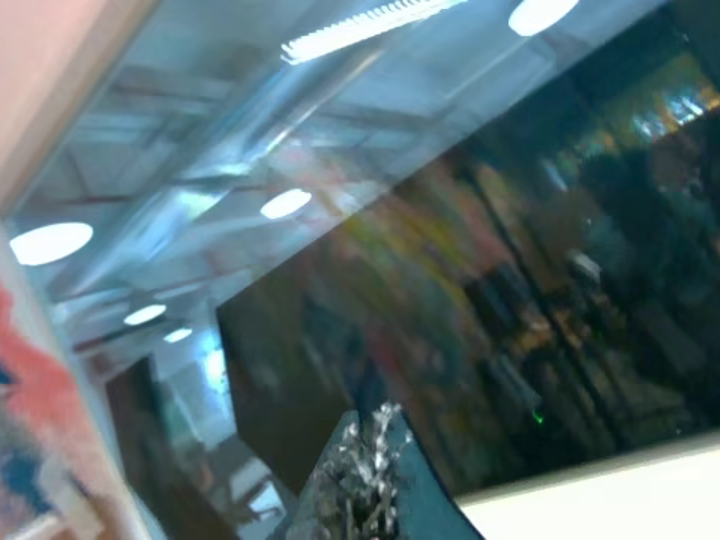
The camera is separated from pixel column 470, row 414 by 934 millimetres.
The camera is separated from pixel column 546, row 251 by 916 millimetres.
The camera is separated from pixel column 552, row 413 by 862 millimetres.
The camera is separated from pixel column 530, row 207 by 936 millimetres.
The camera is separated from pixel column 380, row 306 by 1070 millimetres.
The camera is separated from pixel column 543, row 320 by 903 millimetres.
